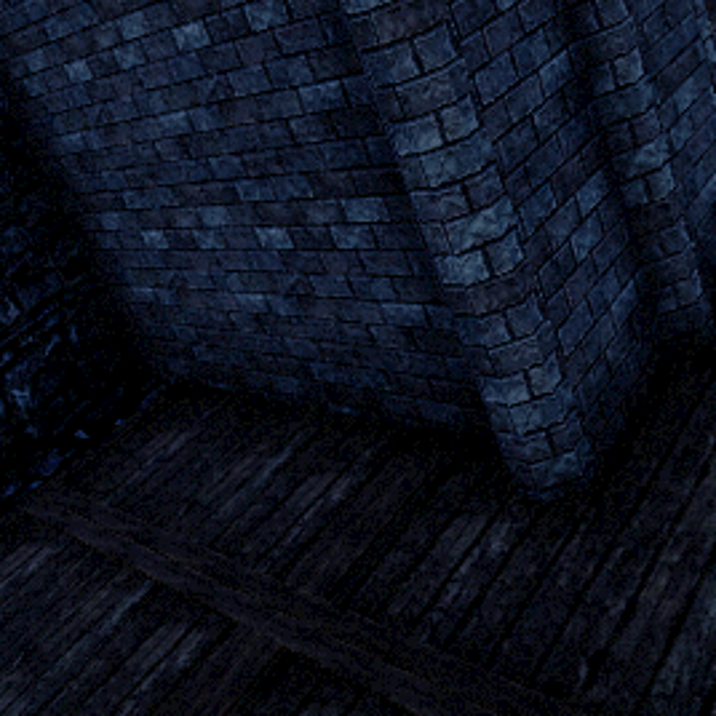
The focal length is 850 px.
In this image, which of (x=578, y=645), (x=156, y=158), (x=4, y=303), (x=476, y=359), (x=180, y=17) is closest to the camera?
(x=578, y=645)

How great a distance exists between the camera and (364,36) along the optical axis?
393 cm

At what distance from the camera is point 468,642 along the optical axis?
453 centimetres

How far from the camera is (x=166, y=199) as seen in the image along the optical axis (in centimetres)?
646

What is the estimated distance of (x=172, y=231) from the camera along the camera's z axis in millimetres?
6678

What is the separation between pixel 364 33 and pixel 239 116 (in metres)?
1.68

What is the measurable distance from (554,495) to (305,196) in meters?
2.28

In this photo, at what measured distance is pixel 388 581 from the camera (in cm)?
504

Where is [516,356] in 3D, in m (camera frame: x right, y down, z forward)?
(0.82, -0.05, 4.72)

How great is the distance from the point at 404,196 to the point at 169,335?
11.4ft

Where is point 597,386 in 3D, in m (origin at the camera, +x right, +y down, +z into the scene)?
(1.34, 0.10, 5.20)

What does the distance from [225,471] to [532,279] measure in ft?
9.64

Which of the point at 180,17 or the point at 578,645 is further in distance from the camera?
the point at 180,17

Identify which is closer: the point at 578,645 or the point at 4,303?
the point at 578,645

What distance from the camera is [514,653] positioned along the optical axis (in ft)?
14.4

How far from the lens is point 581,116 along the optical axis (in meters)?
4.92

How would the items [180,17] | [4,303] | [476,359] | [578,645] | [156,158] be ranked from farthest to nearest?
1. [4,303]
2. [156,158]
3. [180,17]
4. [476,359]
5. [578,645]

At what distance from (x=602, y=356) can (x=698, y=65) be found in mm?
2421

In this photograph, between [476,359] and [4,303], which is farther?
[4,303]

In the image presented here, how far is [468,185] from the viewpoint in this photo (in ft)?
14.0

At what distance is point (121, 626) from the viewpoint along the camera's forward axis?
5.42 m

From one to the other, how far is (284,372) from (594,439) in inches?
99.5

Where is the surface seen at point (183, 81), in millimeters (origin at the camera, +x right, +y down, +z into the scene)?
(-1204, -1901, 5523)
